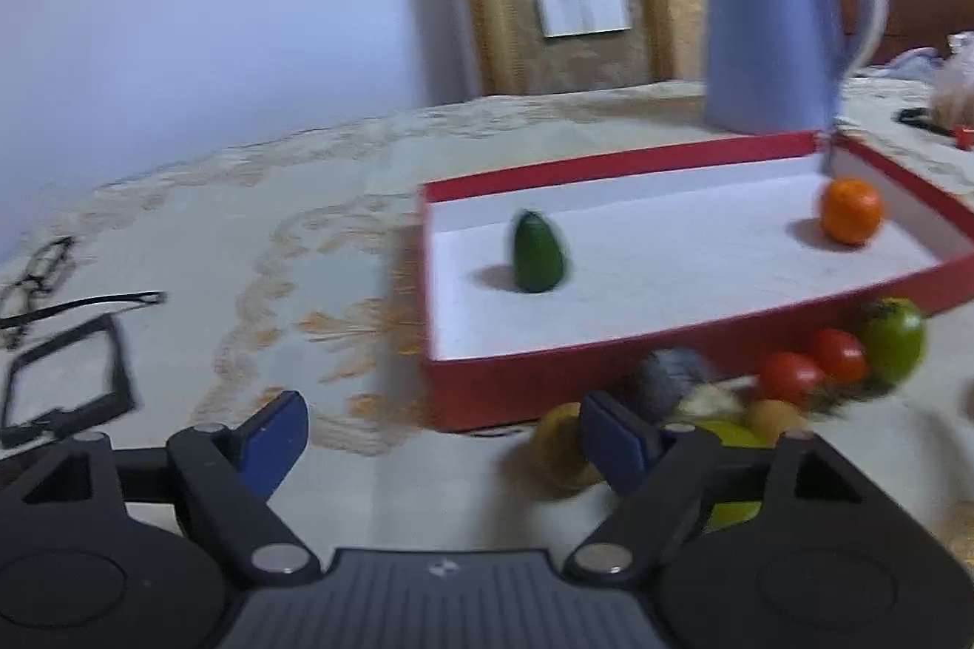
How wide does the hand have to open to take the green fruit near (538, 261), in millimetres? 25 mm
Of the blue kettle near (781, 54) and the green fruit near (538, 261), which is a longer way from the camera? the blue kettle
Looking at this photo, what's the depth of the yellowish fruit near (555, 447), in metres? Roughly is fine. 0.16 m
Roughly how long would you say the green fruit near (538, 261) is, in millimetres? 39 mm
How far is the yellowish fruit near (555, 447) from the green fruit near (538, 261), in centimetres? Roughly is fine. 12 cm
